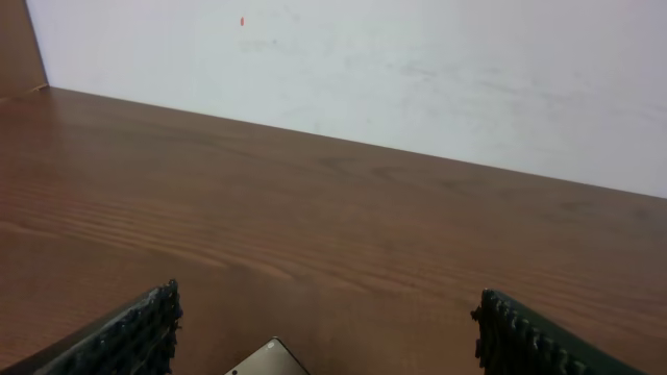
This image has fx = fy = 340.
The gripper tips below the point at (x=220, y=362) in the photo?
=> no
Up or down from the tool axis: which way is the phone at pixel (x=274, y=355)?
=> down
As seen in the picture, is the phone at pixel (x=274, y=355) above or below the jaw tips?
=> below
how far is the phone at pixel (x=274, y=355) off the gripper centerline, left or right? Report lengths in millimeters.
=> left 44mm
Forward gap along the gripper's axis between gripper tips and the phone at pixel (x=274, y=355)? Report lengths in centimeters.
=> 9.5cm
